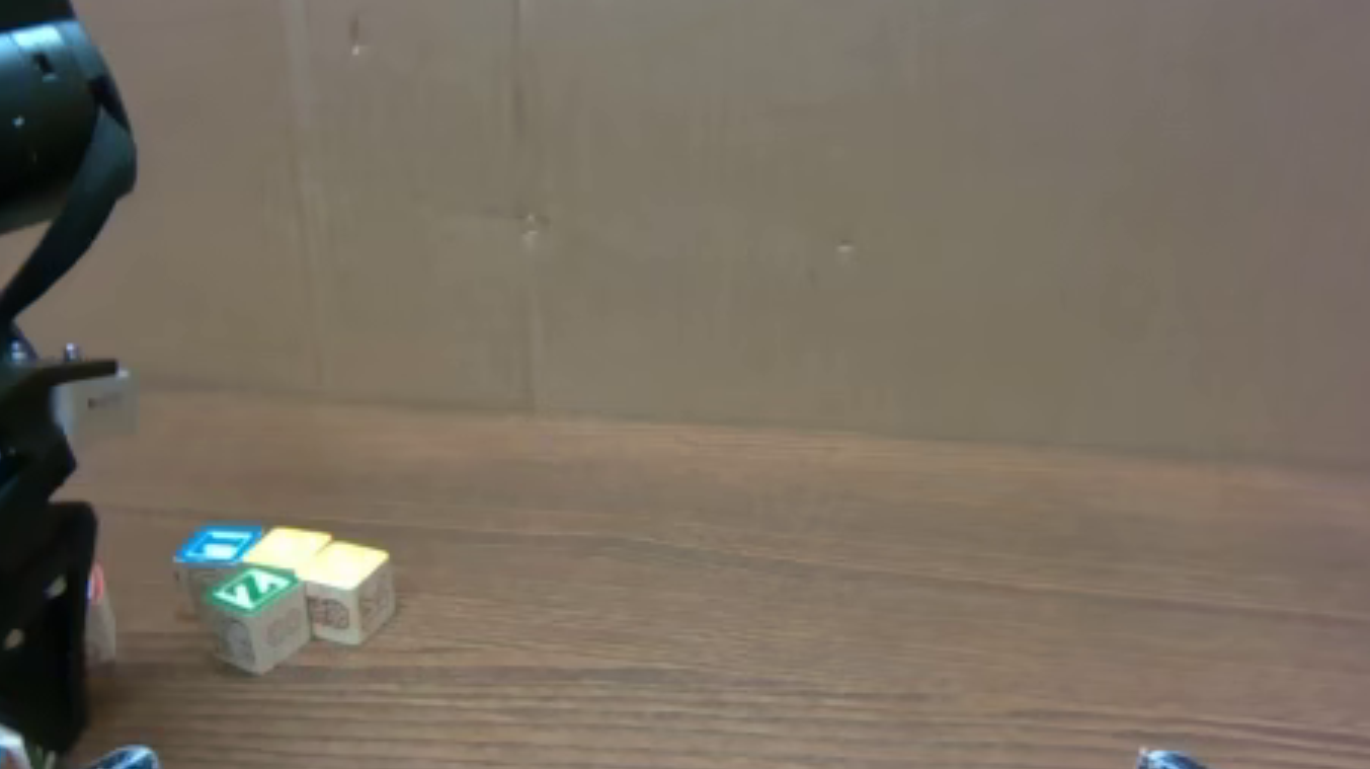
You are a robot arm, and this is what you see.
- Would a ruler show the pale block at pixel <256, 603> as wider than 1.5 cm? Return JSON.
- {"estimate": true}
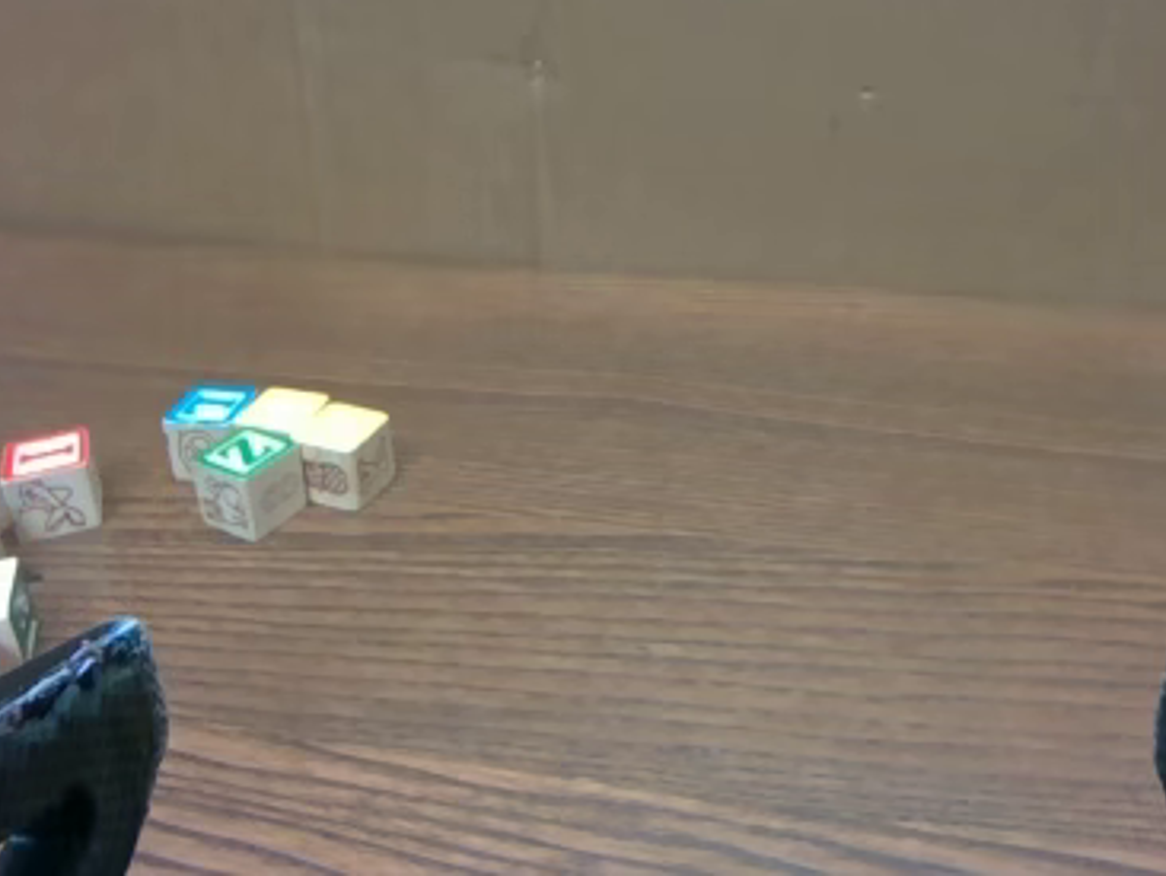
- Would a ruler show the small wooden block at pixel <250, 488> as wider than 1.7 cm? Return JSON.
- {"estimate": true}
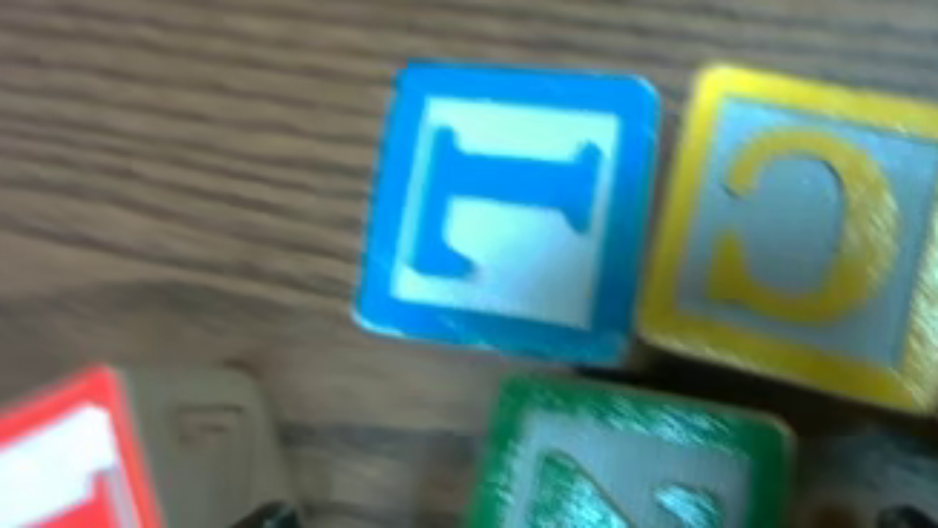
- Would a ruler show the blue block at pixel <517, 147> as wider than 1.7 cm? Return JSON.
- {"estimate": true}
